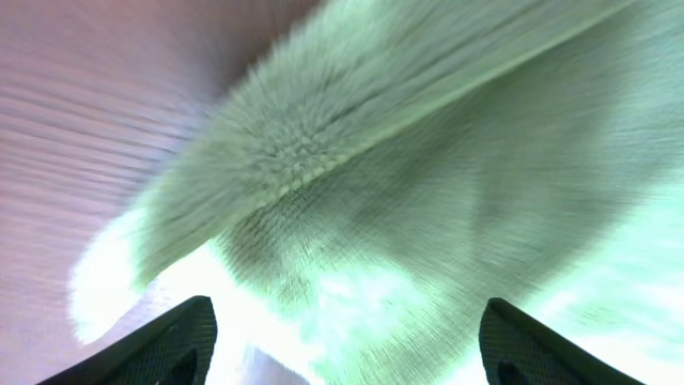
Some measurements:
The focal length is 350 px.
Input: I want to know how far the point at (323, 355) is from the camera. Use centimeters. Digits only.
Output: 13.4
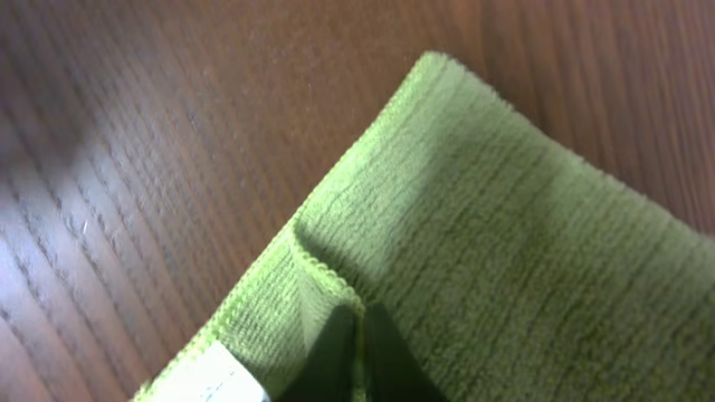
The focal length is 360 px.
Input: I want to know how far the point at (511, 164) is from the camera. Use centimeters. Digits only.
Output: 13.3
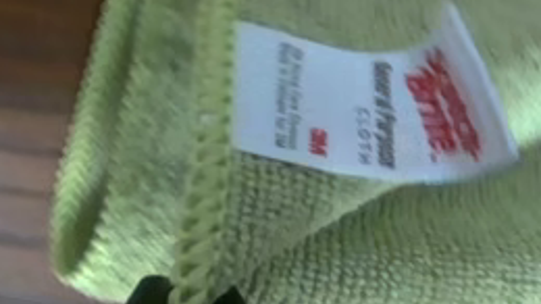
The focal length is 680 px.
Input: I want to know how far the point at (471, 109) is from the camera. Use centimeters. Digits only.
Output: 14.2
